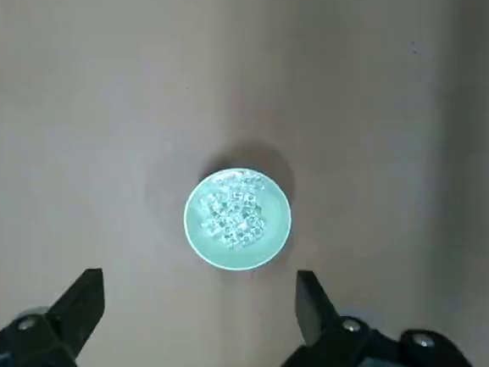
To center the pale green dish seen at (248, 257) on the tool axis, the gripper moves 4 centimeters right and 10 centimeters down.
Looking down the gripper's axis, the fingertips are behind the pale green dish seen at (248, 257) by 27 centimeters.
